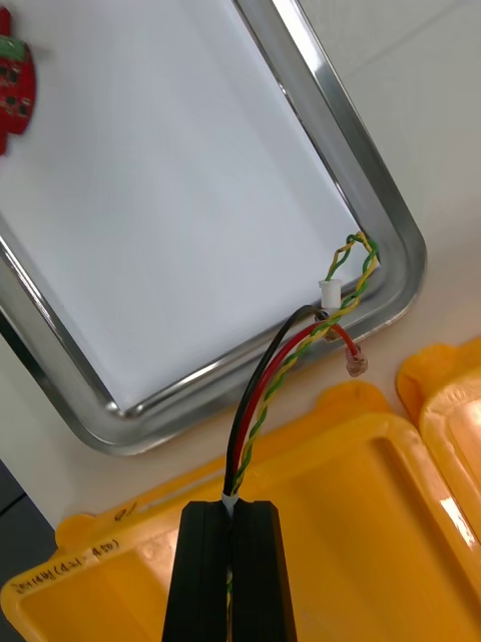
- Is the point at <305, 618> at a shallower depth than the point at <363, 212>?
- no
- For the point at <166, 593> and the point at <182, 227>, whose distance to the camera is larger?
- the point at <166, 593>
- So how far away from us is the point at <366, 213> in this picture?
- 9.4 in
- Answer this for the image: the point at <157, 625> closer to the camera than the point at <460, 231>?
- no
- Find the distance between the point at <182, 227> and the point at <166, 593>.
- 12.1 in
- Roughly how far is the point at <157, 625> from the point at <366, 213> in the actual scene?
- 15.1 in
